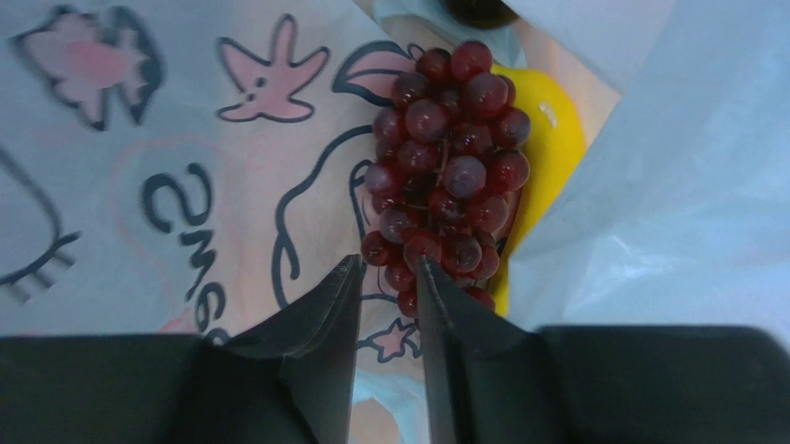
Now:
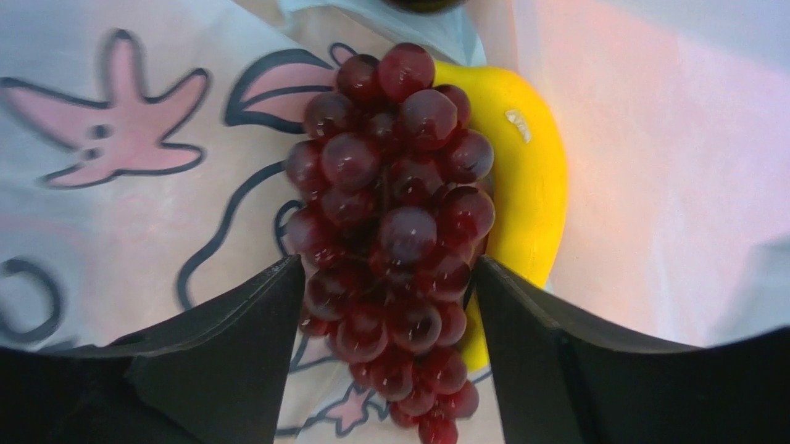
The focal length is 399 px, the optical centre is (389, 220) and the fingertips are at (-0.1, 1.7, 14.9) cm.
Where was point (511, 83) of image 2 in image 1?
[545, 82]
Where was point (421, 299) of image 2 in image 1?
[467, 234]
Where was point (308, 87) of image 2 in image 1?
[393, 71]
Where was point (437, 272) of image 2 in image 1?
[483, 208]
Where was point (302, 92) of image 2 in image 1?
[388, 74]
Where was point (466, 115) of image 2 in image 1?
[513, 96]
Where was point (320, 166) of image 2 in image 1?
[402, 123]
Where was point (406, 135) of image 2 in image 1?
[469, 104]
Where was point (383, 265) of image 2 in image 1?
[439, 204]
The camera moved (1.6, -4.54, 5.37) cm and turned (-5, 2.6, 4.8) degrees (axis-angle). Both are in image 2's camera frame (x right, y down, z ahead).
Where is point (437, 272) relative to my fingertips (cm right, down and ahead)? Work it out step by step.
Same point in image 1: (483, 208)
Lens distortion: small
Corrected for the turn = (483, 208) rotated by (5, -2.6, -4.8) degrees = (462, 166)
Disparity in y = 166 - 272 = -106 px
Pixels from centre = 166 - 220 = -54 px
Depth = (focal length · move down - pixels from centre · move ahead) / disparity = (399 · (-4.54) - (-54) · 5.37) / (-106) = (-1811.46 - (-289.98)) / (-106) = -1521.48 / (-106) = 14.4 cm
Right of the camera = (x - centre x) · depth / focal length = (437 - 389) · 14.4 / 399 = 1.7 cm
Down from the camera = (y - centre y) · depth / focal length = (272 - 220) · 14.4 / 399 = 1.9 cm
Offset = (right, down, depth) - fingertips = (1.7, 1.9, 14.4) - (-0.1, 1.7, 14.9) = (1.8, 0.2, -0.5) cm
Between the fingers? yes
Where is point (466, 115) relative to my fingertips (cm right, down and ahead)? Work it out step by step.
Same point in image 1: (513, 96)
Lens distortion: small
Corrected for the turn = (513, 96) rotated by (5, -2.6, -4.8) degrees = (485, 49)
Disparity in y = 49 - 115 = -66 px
Pixels from centre = 49 - 220 = -171 px
Depth = (focal length · move down - pixels from centre · move ahead) / disparity = (399 · (-4.54) - (-171) · 5.37) / (-66) = (-1811.46 - (-918.27)) / (-66) = -893.19 / (-66) = 13.5 cm
Right of the camera = (x - centre x) · depth / focal length = (466 - 389) · 13.5 / 399 = 2.6 cm
Down from the camera = (y - centre y) · depth / focal length = (115 - 220) · 13.5 / 399 = -3.6 cm
Offset = (right, down, depth) - fingertips = (2.6, -3.6, 13.5) - (-0.1, 1.7, 14.9) = (2.7, -5.3, -1.4) cm
Between the fingers? no
